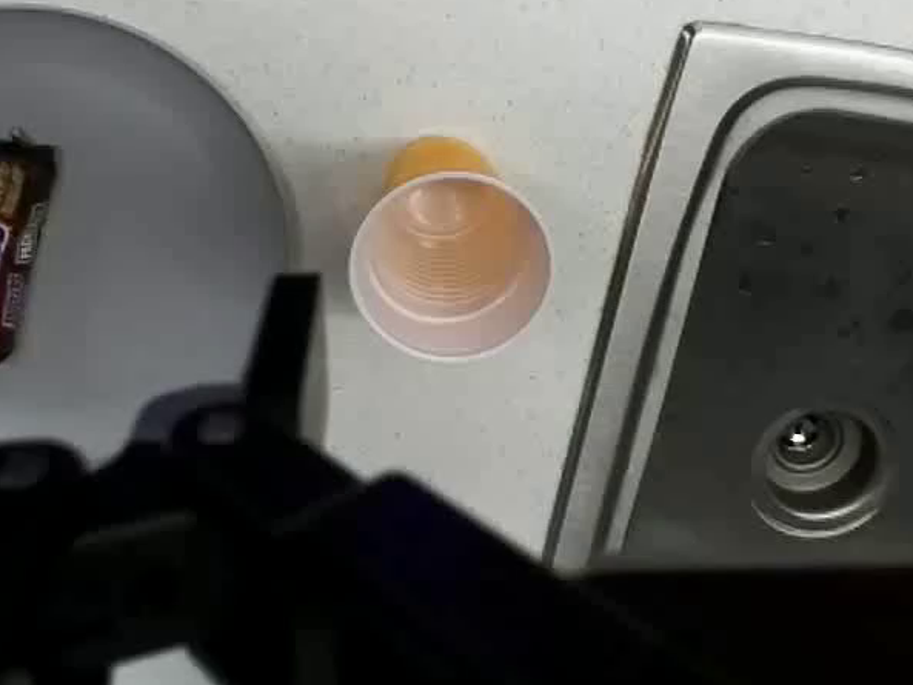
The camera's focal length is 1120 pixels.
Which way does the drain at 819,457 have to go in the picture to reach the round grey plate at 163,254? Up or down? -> up
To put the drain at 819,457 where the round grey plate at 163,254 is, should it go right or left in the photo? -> left
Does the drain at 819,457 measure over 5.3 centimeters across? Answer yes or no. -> yes
